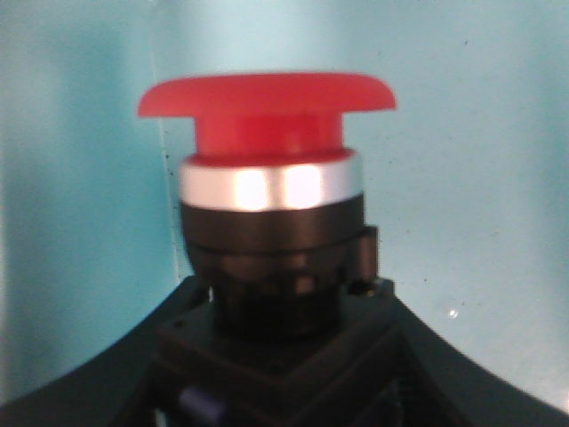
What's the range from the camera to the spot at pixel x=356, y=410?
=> 6.1 cm
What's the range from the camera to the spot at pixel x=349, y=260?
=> 7.9 cm
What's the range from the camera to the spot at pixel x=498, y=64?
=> 19.4 cm
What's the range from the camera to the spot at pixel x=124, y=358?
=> 7.3 cm
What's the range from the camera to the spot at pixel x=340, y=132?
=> 7.8 cm
